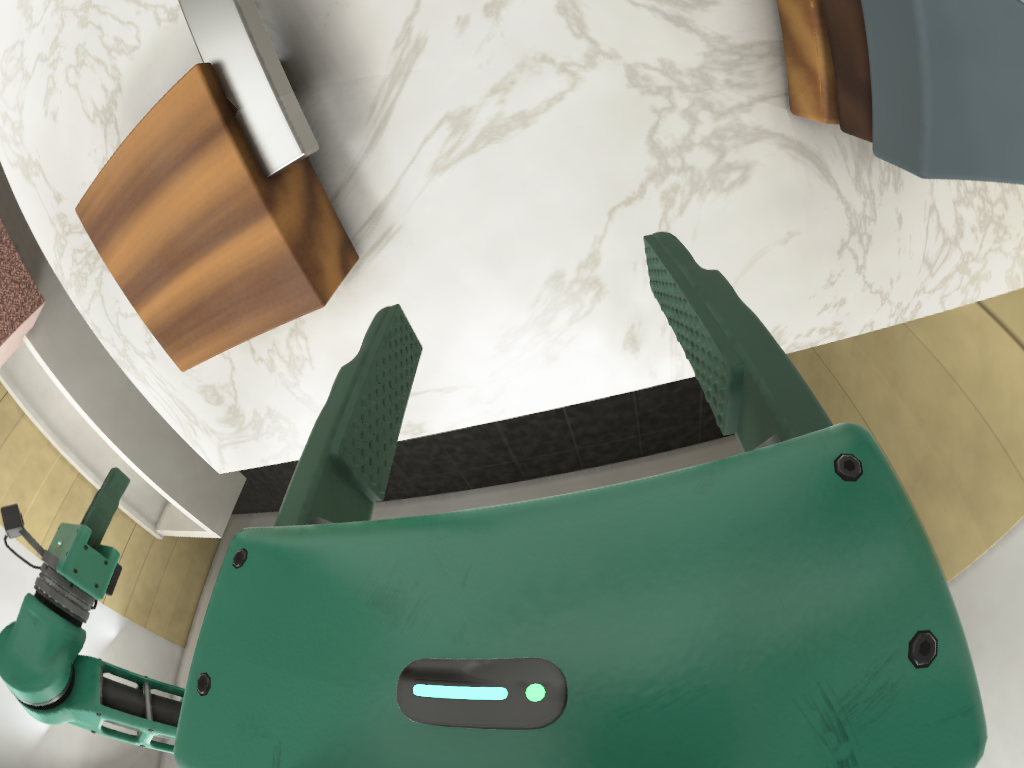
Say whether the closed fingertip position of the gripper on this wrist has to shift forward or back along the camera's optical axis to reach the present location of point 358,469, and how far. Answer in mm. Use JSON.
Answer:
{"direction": "back", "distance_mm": 45}

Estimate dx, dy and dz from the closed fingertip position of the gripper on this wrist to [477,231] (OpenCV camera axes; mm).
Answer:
(-24, -53, 76)

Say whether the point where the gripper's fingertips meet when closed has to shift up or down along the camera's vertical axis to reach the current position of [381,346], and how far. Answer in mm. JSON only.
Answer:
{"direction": "down", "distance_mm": 22}

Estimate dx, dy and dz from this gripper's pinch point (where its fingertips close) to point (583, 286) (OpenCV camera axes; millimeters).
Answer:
(39, -26, 99)

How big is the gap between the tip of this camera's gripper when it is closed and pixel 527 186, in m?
0.092

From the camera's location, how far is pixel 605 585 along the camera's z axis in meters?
0.039

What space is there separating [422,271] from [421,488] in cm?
189.0

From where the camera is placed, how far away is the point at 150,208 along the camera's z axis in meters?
0.137

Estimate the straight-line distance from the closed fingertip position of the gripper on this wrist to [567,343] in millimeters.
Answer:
132

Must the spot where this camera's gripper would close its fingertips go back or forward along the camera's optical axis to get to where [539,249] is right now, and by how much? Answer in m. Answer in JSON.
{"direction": "forward", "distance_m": 0.083}

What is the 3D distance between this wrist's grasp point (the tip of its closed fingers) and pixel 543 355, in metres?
0.136

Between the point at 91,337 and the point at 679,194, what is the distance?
2001 millimetres

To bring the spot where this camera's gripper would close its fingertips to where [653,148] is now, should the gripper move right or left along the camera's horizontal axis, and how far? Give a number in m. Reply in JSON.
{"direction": "right", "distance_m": 0.071}

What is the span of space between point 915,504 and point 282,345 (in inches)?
44.89

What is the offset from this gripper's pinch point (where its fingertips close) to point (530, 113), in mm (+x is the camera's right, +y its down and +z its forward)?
(5, -102, 31)

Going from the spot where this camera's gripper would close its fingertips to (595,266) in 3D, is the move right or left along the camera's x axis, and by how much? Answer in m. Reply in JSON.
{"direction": "right", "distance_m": 0.045}

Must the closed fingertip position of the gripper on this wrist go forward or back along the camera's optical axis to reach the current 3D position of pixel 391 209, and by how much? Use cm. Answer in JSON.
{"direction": "forward", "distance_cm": 6.5}

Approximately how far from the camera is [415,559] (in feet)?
0.159

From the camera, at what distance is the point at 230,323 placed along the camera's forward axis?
0.188m

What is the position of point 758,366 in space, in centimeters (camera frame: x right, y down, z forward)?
(4.8, -0.3, 6.8)
